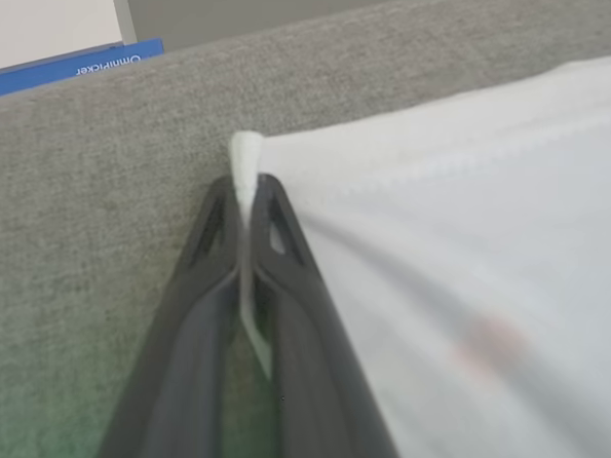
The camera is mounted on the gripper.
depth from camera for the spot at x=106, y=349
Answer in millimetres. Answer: 84
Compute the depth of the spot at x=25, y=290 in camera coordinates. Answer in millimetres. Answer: 86
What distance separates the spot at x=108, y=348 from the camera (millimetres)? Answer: 84
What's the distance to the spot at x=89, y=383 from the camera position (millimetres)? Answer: 82
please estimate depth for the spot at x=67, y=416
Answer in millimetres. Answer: 80
